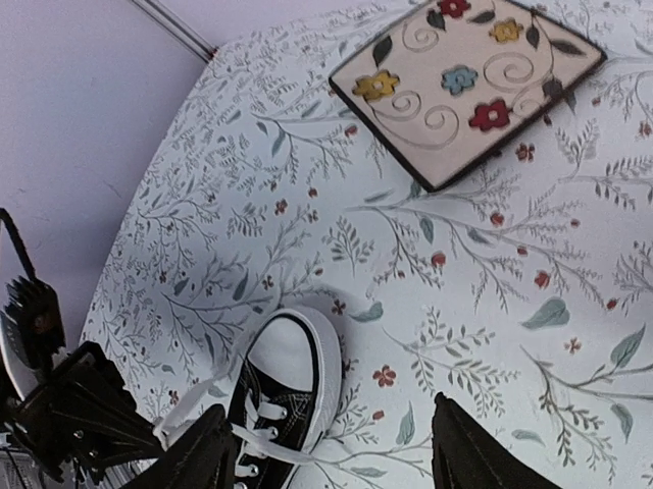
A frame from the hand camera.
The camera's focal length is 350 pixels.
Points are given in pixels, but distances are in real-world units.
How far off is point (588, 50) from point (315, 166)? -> Around 287mm.
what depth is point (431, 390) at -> The depth is 216mm.
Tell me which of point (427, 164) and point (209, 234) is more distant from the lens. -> Point (209, 234), by depth.
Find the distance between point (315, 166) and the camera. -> Roughly 347mm from the viewpoint.
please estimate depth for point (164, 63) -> 619mm, roughly.
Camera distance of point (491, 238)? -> About 230mm.
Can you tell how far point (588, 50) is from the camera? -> Close to 208mm.
